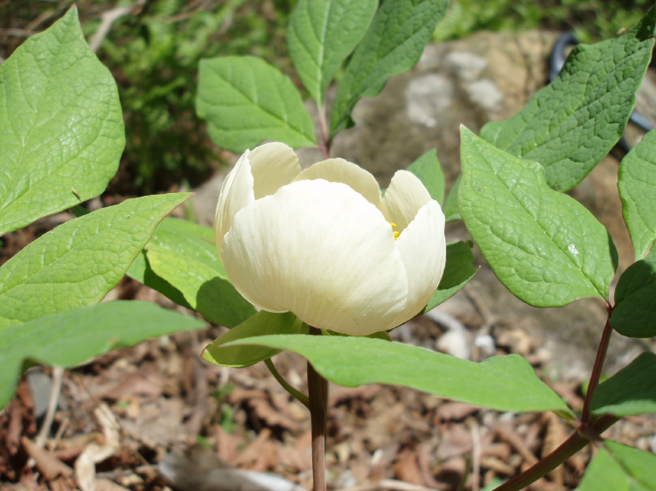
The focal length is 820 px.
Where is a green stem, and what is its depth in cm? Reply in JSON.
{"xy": [324, 132], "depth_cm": 39.8}
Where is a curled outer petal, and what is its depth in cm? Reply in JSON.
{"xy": [422, 258], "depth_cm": 26.7}
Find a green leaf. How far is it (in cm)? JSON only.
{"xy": [419, 371], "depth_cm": 22.4}
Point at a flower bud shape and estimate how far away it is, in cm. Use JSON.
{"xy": [330, 241], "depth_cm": 26.1}
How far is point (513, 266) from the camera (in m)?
0.281
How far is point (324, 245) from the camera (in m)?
0.261
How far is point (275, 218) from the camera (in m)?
0.262
